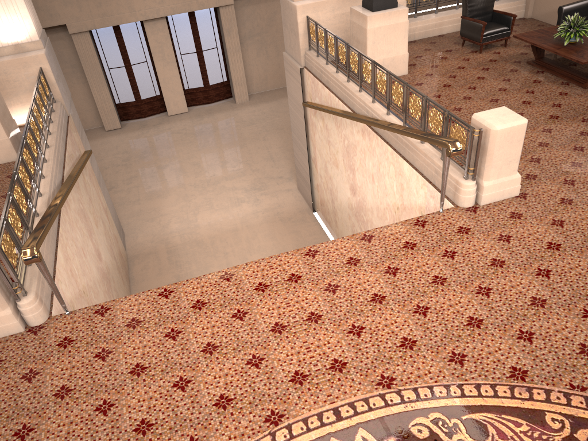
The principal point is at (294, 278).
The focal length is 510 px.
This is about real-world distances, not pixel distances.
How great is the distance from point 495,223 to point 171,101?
1268 centimetres

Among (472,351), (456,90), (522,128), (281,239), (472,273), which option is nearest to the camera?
(472,351)

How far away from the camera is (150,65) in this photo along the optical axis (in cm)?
1473

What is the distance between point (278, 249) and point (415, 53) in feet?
13.9

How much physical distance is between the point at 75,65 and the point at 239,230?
26.4ft

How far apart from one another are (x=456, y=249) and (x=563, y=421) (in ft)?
6.03

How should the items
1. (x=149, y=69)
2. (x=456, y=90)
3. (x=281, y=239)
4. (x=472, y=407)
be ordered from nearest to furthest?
(x=472, y=407), (x=456, y=90), (x=281, y=239), (x=149, y=69)

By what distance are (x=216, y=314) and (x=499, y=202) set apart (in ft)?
10.0

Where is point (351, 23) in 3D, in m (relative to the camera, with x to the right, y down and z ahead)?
(0.90, -3.97, 7.89)

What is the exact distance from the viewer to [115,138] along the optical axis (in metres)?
14.7

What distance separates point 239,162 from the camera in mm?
12731

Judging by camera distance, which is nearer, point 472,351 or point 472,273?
point 472,351

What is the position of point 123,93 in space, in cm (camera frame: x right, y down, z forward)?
(-505, -546, 1496)

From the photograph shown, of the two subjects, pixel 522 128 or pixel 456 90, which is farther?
pixel 456 90

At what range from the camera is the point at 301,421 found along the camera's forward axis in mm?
3420

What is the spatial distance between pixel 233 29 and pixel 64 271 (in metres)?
11.5

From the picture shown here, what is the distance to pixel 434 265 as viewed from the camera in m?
4.48

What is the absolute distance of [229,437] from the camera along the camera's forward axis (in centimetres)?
338

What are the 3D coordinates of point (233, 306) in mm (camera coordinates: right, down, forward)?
(-515, 243, 4338)

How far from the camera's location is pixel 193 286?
181 inches

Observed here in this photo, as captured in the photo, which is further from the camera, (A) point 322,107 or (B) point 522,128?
(A) point 322,107

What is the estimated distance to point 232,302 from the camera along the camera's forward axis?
4.38 metres

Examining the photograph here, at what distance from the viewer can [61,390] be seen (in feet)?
12.5
